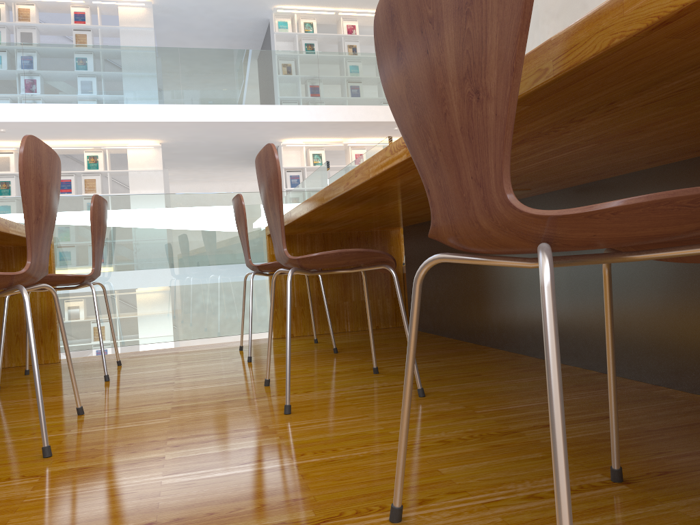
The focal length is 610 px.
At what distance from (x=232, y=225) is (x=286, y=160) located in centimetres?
642

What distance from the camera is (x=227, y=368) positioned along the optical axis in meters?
2.32

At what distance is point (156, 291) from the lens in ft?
10.2

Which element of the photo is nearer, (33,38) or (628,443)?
(628,443)

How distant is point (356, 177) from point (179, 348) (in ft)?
6.27

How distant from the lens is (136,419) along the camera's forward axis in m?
1.57

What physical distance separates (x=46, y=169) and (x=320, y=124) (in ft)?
23.1

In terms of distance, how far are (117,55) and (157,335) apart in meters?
5.70

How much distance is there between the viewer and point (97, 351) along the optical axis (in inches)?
333

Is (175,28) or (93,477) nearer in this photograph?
(93,477)

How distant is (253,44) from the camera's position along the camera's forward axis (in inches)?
416

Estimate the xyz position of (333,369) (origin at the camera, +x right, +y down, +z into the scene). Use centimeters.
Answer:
(-6, 38, 214)

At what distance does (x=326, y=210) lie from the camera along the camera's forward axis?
208cm

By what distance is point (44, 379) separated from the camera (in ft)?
7.76

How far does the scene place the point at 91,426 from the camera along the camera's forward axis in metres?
1.52

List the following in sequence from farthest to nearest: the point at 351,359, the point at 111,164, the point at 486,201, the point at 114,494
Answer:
1. the point at 111,164
2. the point at 351,359
3. the point at 114,494
4. the point at 486,201

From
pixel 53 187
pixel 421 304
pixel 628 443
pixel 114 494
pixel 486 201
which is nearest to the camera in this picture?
pixel 486 201

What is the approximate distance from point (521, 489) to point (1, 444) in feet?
3.84

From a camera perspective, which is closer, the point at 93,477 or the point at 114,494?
the point at 114,494

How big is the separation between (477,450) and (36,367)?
3.06 feet

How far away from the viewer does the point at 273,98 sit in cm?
807

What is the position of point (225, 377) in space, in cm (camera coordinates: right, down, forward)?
(-44, 40, 213)

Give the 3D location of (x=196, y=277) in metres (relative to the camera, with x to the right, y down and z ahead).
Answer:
(-0.81, 0.08, 3.18)
